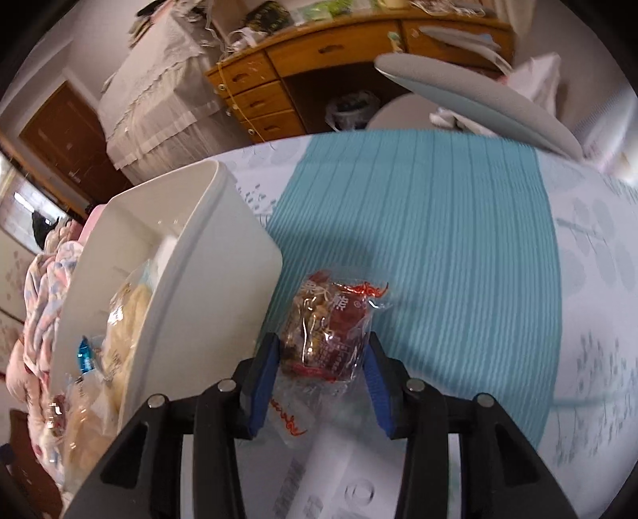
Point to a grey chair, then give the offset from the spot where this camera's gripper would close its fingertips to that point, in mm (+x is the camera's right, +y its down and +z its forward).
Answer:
[471,95], offset (131, -194, 10)

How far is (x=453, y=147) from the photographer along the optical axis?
0.171 metres

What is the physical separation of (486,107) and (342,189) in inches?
6.25

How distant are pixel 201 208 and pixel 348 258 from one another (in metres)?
0.099

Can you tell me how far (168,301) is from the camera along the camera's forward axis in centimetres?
8.5

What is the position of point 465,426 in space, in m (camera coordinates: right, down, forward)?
(0.050, 0.052, 0.061)

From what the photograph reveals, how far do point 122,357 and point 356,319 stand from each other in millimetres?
179

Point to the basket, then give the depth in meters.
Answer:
[207, 255], 0.103 meters

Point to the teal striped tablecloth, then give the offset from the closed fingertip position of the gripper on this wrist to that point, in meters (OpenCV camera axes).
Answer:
[438,208], offset (0.083, -0.084, 0.025)

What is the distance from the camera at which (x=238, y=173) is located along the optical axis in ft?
0.850

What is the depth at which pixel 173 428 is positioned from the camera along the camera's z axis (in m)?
0.061

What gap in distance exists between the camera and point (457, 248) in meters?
0.139

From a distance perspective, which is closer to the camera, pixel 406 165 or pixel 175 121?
pixel 406 165

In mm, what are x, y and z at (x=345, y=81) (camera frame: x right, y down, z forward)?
(137, -1024, 991)

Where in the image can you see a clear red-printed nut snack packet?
(327,323)

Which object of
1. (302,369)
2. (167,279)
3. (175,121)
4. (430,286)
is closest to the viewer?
(167,279)

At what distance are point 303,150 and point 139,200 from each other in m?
0.176

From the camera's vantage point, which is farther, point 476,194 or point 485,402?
point 476,194

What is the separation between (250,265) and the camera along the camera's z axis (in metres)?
0.136

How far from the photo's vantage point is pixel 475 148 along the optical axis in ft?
0.534

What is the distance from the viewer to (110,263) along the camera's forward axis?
0.721ft
